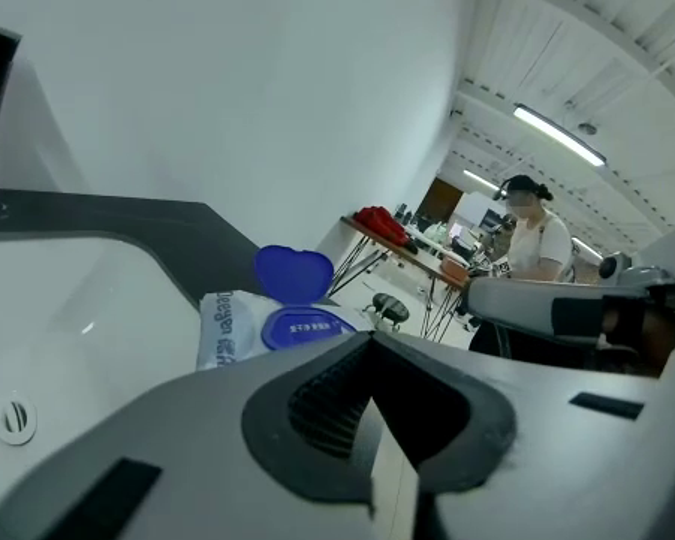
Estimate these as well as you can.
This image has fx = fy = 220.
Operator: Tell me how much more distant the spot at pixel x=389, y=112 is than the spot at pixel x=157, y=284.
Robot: 76.7 centimeters
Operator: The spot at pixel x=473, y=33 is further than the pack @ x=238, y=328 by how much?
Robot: 107.3 centimeters
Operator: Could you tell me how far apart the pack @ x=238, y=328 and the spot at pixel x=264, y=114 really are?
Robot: 46.3 centimeters
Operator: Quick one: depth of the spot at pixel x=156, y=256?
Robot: 25.4 centimeters
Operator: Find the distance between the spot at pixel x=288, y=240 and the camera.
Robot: 91.2 centimeters
